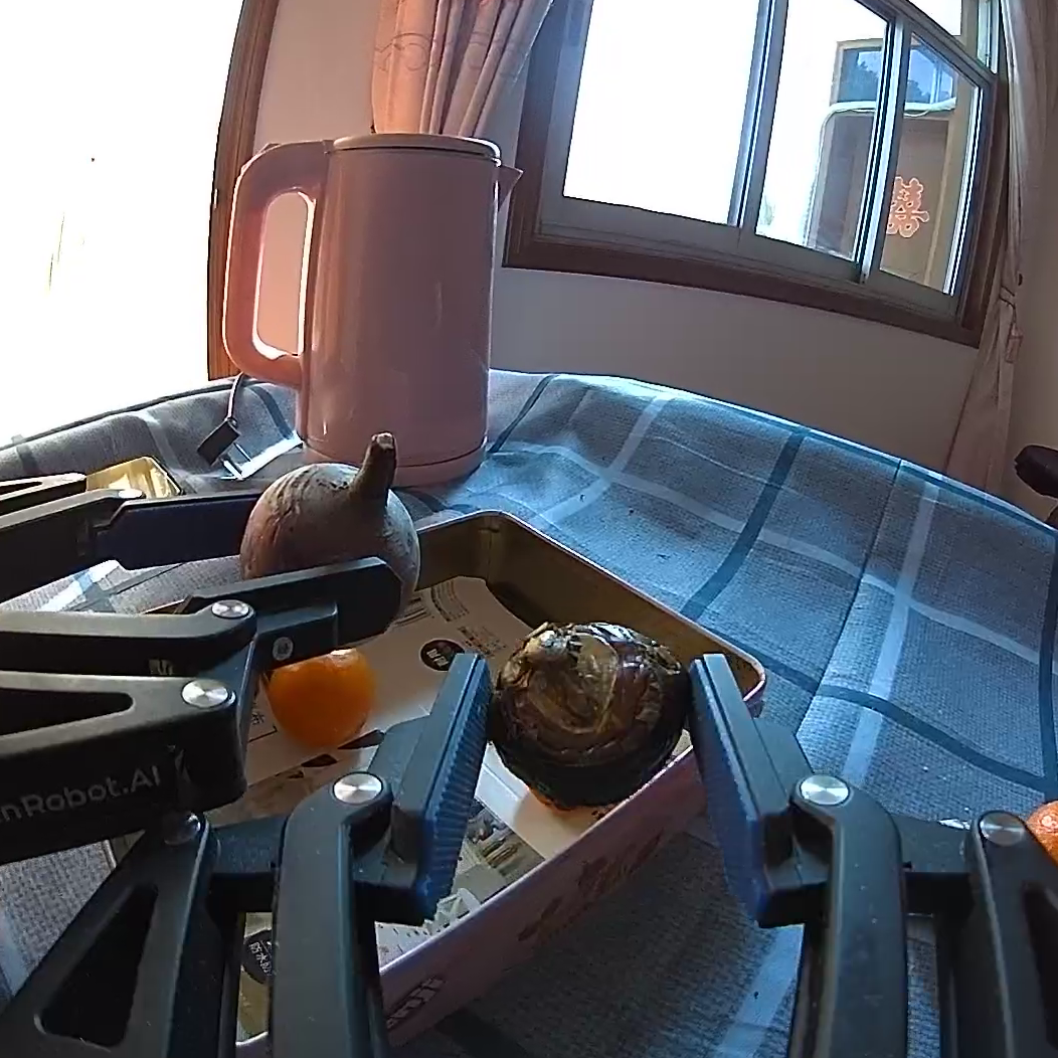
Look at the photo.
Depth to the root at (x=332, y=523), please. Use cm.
14.0 cm
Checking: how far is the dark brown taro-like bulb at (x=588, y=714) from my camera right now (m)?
0.108 m
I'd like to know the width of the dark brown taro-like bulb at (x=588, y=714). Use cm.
3.6 cm
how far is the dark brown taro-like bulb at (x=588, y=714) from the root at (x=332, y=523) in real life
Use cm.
7.7 cm
